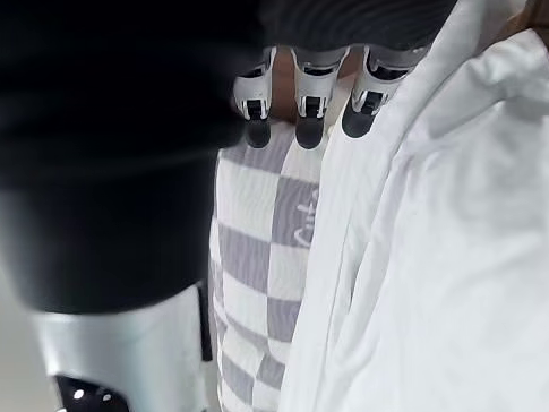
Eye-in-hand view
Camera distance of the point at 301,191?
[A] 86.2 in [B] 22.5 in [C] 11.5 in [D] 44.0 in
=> [B] 22.5 in
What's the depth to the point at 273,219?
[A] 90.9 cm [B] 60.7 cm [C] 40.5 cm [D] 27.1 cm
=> [B] 60.7 cm
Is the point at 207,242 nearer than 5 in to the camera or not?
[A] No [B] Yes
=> [B] Yes
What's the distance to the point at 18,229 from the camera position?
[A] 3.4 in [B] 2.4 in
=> [B] 2.4 in
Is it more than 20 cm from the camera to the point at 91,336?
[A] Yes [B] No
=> [B] No
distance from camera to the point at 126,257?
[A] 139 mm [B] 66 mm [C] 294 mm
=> [B] 66 mm
